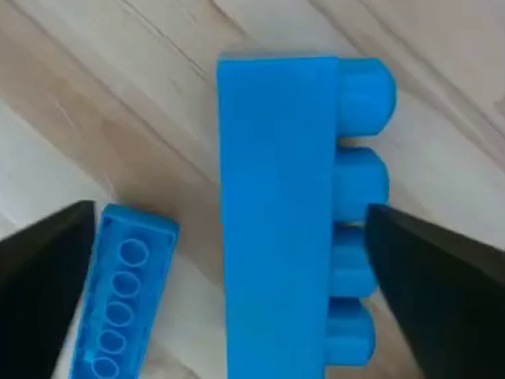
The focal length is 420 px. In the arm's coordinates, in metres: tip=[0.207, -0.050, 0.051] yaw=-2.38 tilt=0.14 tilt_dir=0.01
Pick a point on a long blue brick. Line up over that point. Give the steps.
Long blue brick: pixel (282, 223)
Spot straight below the gripper: (235, 176)
Offset right in the picture: about 0.016 m
Offset up in the picture: about -0.017 m
Picture right, in the arm's axes = (cos(yaw), sin(yaw)) = (cos(-2.38), sin(-2.38)) = (-0.724, -0.690)
Picture up, in the arm's axes = (-sin(yaw), cos(yaw)) = (0.690, -0.724)
Move = offset right * picture right + offset up * picture up = 0.016 * (-0.724, -0.690) + (-0.017) * (0.690, -0.724) = (-0.023, 0.001) m
Target = tip + move = (0.207, -0.050) + (-0.023, 0.001) = (0.184, -0.049) m
Length of the move = sqrt((-0.023)^2 + 0.001^2) = 0.023 m
Lined up to begin with (within 0.02 m)? 0.023 >= 0.02, so no
